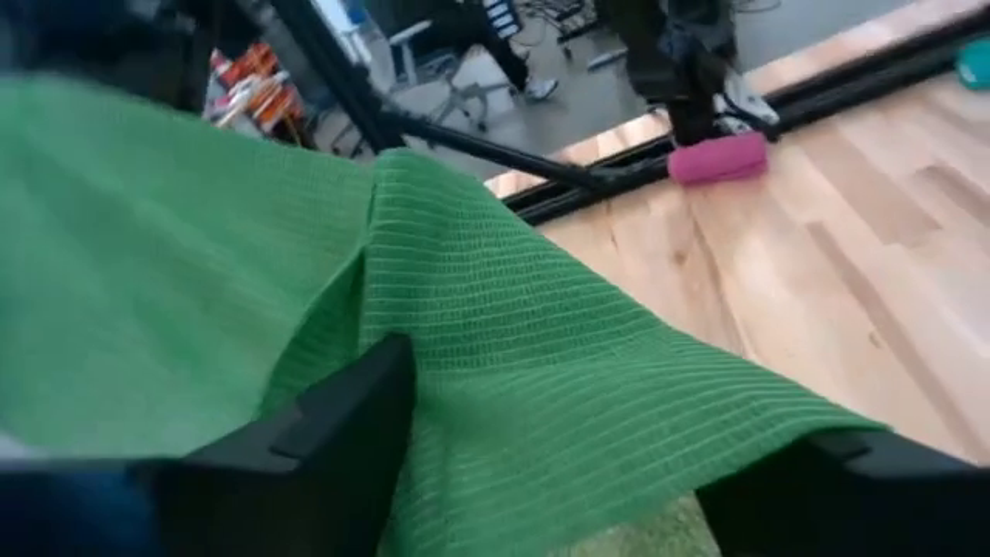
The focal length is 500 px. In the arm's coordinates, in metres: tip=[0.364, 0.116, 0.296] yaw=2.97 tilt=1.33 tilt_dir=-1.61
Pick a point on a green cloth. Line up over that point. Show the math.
Green cloth: pixel (511, 341)
Where the gripper would land: (540, 360)
Error right in the image ≈ -0.001 m
Error up in the image ≈ -0.003 m
Image right, in the arm's axes = (cos(yaw), sin(yaw)) = (cos(2.97), sin(2.97)) = (-0.985, 0.171)
Image up, in the arm's axes = (-sin(yaw), cos(yaw)) = (-0.171, -0.985)
Move = error right × image right + error up × image up = -0.001 × (-0.985, 0.171) + (-0.003) × (-0.171, -0.985) = (0.001, 0.003) m
Goal = tip + move = (0.364, 0.116) + (0.001, 0.003) = (0.365, 0.119) m
Distance to move = √(0.001² + 0.003²) = 0.003 m
Already lined up (within 0.02 m)? 0.003 < 0.02, so yes
